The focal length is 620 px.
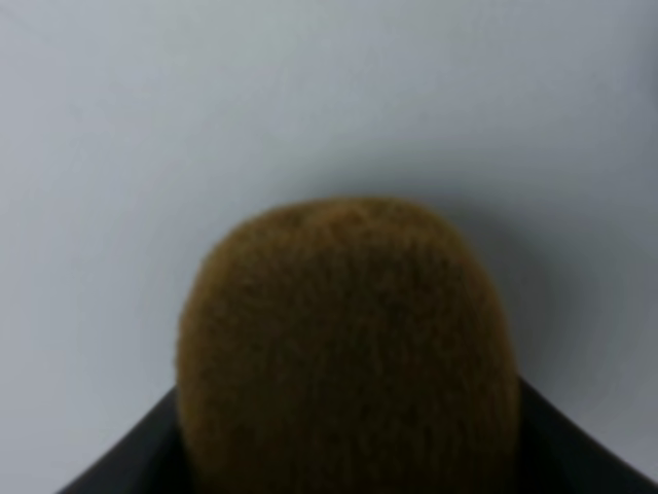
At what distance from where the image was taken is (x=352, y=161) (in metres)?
0.118

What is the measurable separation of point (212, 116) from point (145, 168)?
0.057 ft

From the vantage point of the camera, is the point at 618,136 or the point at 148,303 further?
the point at 148,303

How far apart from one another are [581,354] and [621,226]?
28 mm

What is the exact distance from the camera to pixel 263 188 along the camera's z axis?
0.122 m

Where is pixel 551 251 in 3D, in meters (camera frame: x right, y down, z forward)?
(0.043, 0.000, 0.120)

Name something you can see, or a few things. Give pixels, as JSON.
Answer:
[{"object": "kiwi", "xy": [344, 350]}]

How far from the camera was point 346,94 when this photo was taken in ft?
0.375

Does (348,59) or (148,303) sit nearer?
(348,59)

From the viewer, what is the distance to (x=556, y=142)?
4.46 inches

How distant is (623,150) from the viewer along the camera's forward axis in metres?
0.112

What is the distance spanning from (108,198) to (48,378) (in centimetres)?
4.6

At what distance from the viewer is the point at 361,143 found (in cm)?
11.7

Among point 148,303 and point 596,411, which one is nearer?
point 596,411

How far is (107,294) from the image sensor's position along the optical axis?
133 millimetres

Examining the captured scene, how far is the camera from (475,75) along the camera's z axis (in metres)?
0.111

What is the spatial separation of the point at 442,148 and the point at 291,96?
0.098 feet

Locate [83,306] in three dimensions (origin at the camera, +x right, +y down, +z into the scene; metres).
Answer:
(-0.052, 0.012, 0.134)
